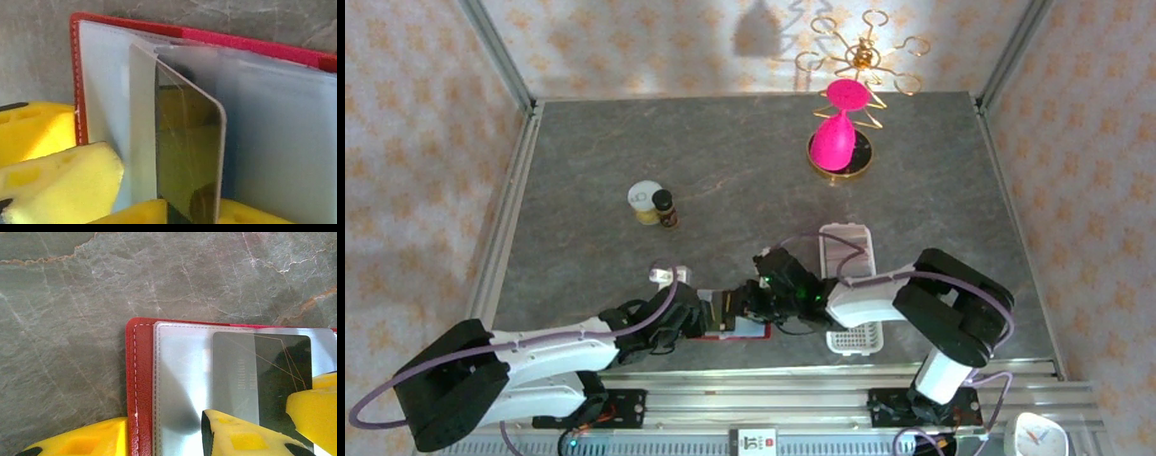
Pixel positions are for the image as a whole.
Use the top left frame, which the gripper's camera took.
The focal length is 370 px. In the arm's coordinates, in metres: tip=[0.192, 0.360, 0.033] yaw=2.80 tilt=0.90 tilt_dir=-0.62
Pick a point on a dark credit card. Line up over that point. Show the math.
Dark credit card: at (186, 138)
Going straight down, the gripper lands at: (191, 217)
Gap right in the picture: about -0.001 m
Gap up in the picture: about 0.021 m
Picture right, in the arm's axes = (cos(yaw), sin(yaw)) = (cos(2.80), sin(2.80)) = (-0.942, 0.335)
Picture up, in the arm's axes = (-sin(yaw), cos(yaw)) = (-0.335, -0.942)
Move = gap right * picture right + gap up * picture up = -0.001 * (-0.942, 0.335) + 0.021 * (-0.335, -0.942) = (-0.006, -0.020) m
Goal = tip + move = (0.192, 0.360) + (-0.006, -0.020) = (0.186, 0.340) m
Length of the move = sqrt((-0.006)^2 + (-0.020)^2) = 0.021 m
Lined up before moving (within 0.02 m)? 0.021 >= 0.02, so no
